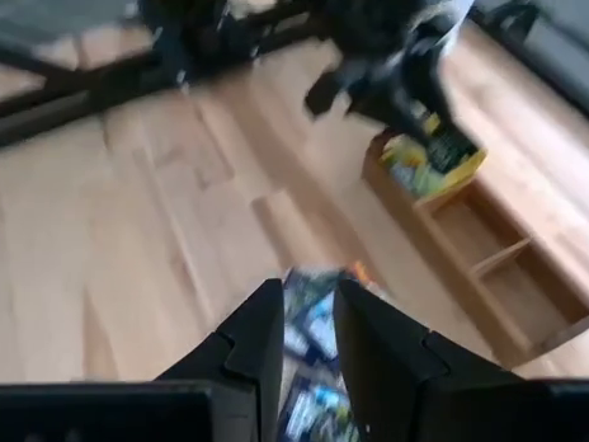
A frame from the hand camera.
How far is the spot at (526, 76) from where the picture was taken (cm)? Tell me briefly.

The distance between the lens and the spot at (526, 76) is 55.4 centimeters.

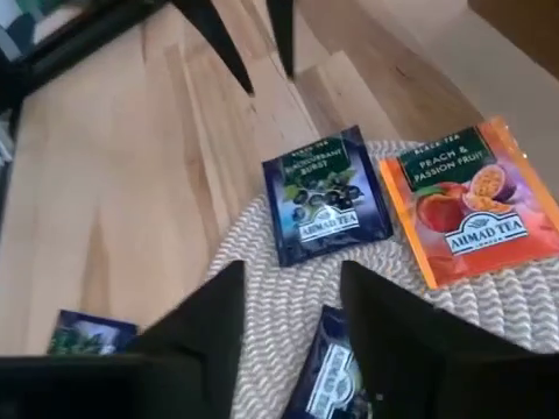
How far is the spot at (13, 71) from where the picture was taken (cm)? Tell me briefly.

The distance between the lens and the spot at (13, 71) is 45.0 centimeters.

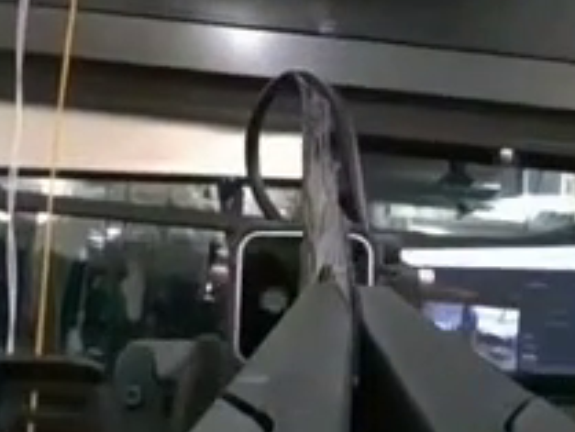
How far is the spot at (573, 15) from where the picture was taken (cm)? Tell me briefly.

The distance between the lens and the spot at (573, 15) is 410.5 centimeters.

